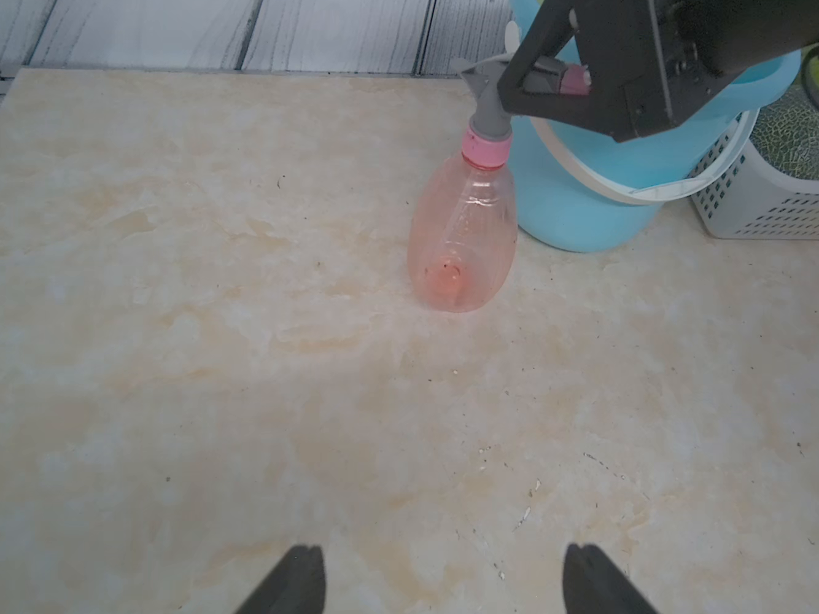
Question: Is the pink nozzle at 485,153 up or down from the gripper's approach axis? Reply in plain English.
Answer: Move up.

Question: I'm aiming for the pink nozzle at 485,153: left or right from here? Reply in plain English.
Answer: Confirmed: right.

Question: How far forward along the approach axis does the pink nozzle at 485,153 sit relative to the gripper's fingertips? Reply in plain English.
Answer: 194 mm.

